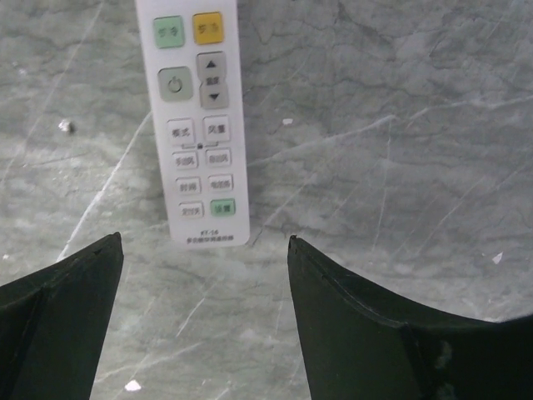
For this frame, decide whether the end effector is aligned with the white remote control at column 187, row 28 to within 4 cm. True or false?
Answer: false
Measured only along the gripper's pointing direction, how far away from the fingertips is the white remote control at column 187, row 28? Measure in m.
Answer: 0.046
